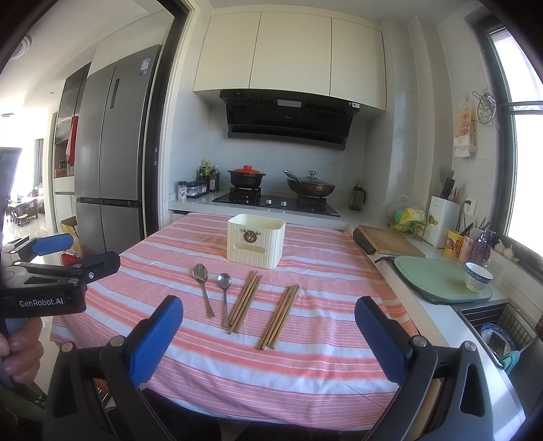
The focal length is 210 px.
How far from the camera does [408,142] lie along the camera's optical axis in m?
0.95

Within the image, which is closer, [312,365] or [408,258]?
[312,365]

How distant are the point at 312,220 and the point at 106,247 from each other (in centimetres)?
146.6

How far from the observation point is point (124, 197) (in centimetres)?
108.2

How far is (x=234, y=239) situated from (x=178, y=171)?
82.9 centimetres

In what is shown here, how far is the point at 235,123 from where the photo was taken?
1352 millimetres

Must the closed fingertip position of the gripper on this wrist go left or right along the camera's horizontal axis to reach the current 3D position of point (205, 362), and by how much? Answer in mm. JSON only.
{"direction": "left", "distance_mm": 101}

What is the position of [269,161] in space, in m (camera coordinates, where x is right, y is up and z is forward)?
(0.014, 0.569, 1.559)

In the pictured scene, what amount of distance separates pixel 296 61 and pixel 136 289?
4.681ft

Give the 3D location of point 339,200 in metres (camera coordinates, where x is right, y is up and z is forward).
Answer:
(0.576, 0.271, 1.584)

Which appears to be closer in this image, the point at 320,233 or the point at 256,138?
the point at 320,233

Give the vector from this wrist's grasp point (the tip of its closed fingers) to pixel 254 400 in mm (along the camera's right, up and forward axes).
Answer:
(-22, -215, 112)

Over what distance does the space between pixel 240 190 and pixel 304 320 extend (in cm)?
106.7

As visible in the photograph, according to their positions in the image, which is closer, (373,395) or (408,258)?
(373,395)

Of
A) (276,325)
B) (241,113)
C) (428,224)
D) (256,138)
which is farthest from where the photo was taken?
(256,138)

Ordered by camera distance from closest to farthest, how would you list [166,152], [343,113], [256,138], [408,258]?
[408,258] < [166,152] < [343,113] < [256,138]

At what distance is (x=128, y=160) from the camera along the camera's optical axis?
3.289 ft

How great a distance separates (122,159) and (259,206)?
93.0 cm

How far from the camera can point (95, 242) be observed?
1229mm

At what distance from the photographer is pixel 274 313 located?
429 mm

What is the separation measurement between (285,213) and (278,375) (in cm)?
87.5

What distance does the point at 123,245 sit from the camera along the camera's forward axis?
1186 mm

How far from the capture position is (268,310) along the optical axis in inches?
17.12

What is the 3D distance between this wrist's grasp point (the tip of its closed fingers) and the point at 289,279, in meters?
0.46

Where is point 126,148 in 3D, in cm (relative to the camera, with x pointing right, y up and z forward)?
(-86.4, 53.0, 98.0)

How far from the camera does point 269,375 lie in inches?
10.81

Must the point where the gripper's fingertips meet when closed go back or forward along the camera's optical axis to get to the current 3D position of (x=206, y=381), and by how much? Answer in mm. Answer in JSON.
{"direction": "forward", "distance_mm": 127}
